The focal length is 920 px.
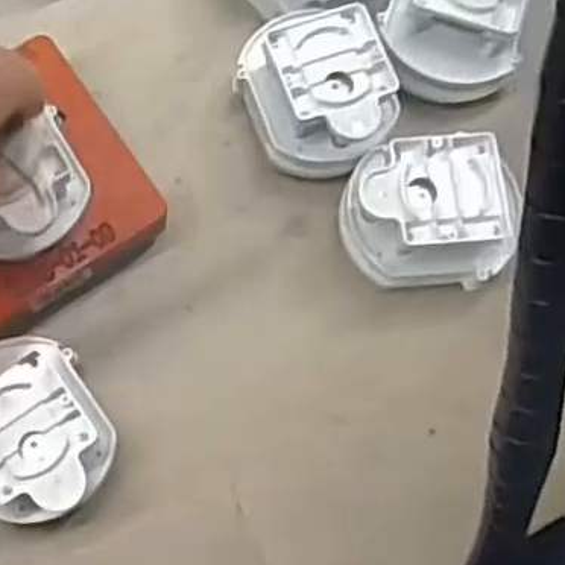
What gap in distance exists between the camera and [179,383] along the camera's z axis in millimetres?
386

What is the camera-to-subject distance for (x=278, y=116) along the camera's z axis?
1.285 feet

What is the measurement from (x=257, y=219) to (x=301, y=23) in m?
0.084

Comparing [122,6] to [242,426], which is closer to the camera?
[242,426]

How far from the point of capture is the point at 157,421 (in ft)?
1.246

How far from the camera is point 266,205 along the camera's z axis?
40.9cm

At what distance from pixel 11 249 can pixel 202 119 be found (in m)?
0.113

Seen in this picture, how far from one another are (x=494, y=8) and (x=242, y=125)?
0.374ft

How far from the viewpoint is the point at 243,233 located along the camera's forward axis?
1.329 ft

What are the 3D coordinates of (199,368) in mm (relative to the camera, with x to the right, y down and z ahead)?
(-35, 36, 389)

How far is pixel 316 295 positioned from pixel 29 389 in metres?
0.135

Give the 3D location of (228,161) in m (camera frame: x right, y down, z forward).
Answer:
(-0.025, -0.054, 0.414)

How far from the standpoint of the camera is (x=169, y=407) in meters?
0.382

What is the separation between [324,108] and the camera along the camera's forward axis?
0.373 metres

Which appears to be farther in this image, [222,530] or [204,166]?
[204,166]

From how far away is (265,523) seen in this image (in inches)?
14.82

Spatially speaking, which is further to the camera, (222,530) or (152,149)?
(152,149)

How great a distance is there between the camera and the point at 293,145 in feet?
1.285

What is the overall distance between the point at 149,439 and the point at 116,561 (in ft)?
0.166

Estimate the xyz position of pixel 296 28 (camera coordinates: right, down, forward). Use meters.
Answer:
(0.005, -0.103, 0.379)

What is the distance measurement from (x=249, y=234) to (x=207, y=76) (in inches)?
3.12
